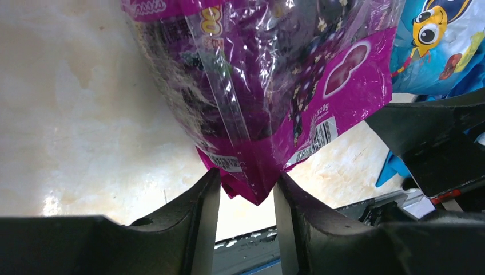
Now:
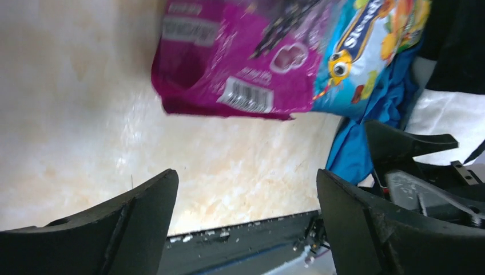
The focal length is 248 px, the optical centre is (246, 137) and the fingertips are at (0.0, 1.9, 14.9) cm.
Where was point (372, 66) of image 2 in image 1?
[479, 26]
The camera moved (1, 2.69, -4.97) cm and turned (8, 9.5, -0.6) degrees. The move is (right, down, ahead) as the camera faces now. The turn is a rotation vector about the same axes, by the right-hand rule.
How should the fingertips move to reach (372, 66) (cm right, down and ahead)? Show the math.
Match in image 1: (479, 26)
Lens distortion: small
Corrected for the turn = (479, 26) rotated by (-8, -9.5, 0.6) degrees = (404, 78)
Shift in x = 404 - 372 = 32 px
Pixels from centre = 404 - 246 = 158 px
Depth = (focal length * move right - pixels from centre * move ahead) / shift = (248 * 1 - 158 * (-4.97)) / 32 = (248 - (-785.26)) / 32 = 1033.26 / 32 = 32.3 cm
Right of the camera: about 16.6 cm
Down from the camera: about -9.3 cm
Offset = (right, down, depth) - fingertips = (16.6, -9.3, 32.3) - (0.0, 1.9, 14.9) = (16.6, -11.2, 17.4) cm
Between the fingers? no
